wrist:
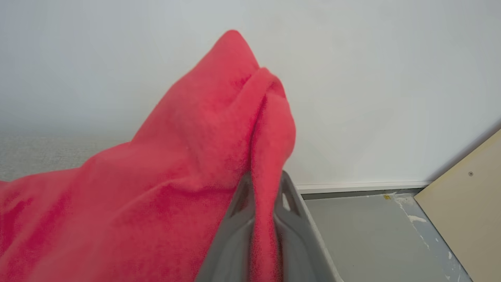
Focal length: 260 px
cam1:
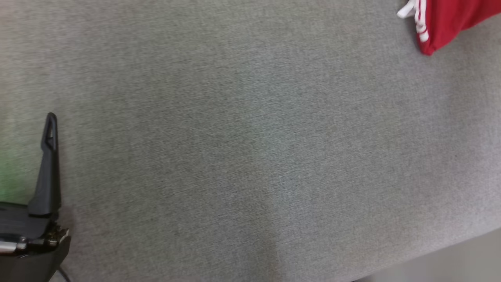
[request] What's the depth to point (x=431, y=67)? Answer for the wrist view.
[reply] 16.7 inches.
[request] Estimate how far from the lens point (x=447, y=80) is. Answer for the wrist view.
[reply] 18.0 inches.
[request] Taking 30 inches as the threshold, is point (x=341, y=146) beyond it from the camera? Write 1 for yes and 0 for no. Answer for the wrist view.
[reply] 0
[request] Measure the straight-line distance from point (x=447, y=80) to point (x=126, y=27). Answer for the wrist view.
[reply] 20.8 inches.
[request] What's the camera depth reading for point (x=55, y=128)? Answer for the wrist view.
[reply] 14.1 inches.
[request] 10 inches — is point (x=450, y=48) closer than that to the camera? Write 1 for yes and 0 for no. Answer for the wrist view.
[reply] 0
